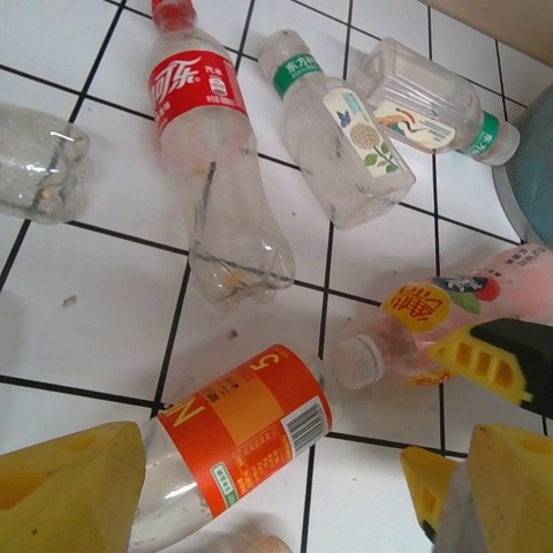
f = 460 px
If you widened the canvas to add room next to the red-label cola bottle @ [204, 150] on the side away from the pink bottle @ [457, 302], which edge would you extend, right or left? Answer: Left
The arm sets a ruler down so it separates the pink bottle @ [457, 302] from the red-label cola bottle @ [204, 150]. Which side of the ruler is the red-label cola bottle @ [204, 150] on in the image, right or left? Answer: Left
